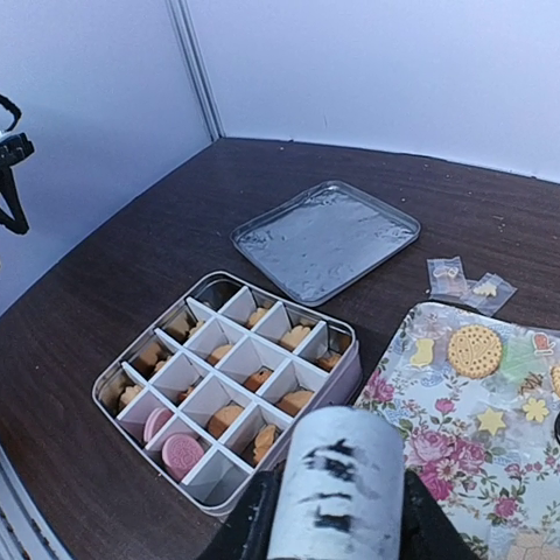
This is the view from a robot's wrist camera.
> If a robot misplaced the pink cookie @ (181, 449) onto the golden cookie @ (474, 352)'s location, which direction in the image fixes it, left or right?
Left
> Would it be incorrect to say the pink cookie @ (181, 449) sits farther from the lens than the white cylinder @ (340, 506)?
No
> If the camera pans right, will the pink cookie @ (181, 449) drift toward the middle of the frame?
No
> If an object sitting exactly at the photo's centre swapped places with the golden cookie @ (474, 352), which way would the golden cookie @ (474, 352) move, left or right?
Left
